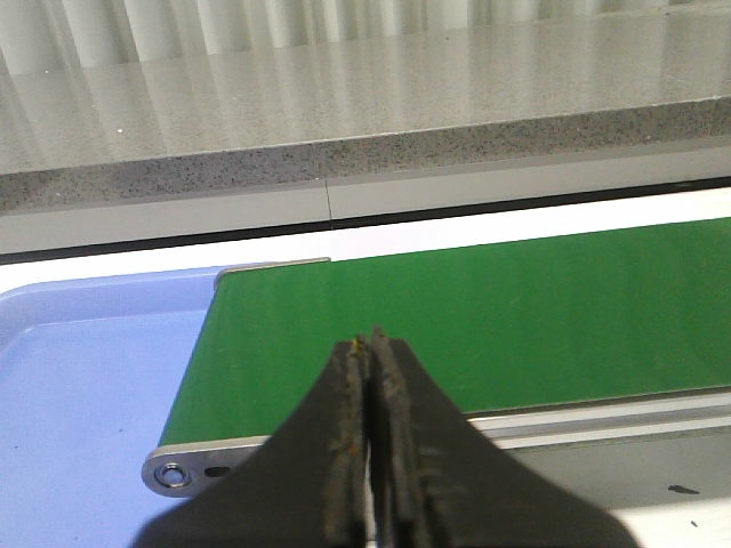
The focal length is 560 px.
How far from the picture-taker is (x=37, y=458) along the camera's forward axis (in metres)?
0.338

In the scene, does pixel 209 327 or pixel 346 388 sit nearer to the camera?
pixel 346 388

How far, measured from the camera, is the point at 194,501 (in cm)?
6.4

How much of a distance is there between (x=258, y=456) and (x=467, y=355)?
8.51 inches

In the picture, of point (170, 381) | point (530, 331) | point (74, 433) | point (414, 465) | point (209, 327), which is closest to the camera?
point (414, 465)

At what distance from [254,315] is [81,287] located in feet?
0.688

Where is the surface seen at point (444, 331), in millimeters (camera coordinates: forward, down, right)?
(298, 44, 42)

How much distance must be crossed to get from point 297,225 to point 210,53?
61.0 centimetres

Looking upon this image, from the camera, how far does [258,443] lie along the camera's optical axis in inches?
9.46

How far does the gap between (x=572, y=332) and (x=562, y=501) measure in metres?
0.238

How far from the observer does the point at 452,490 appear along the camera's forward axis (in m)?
0.066

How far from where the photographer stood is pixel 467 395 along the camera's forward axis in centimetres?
25.5

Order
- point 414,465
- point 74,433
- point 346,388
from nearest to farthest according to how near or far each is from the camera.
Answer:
point 414,465
point 346,388
point 74,433

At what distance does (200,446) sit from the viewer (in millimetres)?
243

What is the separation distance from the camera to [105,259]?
55.8cm

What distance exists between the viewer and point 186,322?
1.462 feet

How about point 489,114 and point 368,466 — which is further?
point 489,114

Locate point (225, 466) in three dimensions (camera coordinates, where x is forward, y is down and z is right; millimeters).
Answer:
(246, 95, -61)

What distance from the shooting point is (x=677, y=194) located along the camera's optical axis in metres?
0.530

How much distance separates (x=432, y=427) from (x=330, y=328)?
234 millimetres

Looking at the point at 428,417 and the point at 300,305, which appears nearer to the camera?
the point at 428,417

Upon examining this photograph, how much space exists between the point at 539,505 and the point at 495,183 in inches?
20.52

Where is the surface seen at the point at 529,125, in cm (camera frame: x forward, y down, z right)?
(53.0, -11.7, 15.3)
